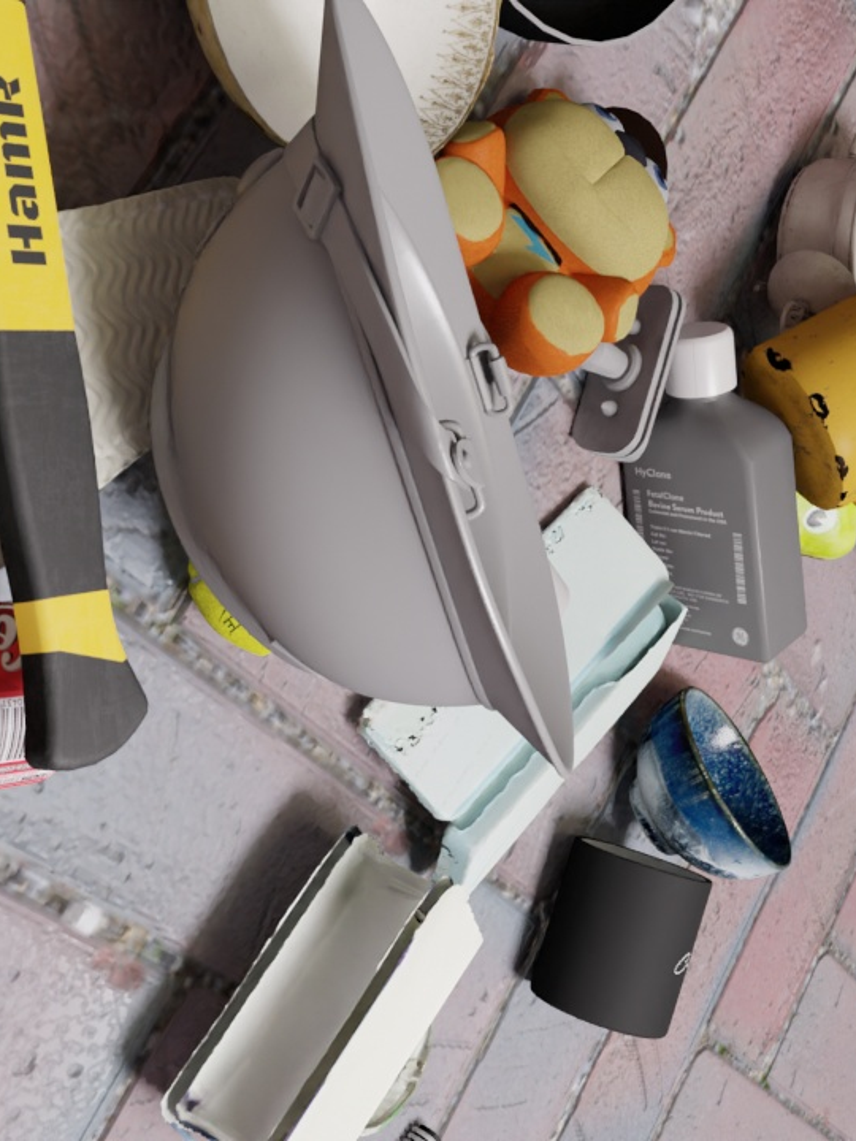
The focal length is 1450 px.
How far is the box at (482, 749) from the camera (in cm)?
73.2
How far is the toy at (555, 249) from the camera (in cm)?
62.6
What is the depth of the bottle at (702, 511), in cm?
77.0
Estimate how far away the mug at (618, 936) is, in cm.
81.0
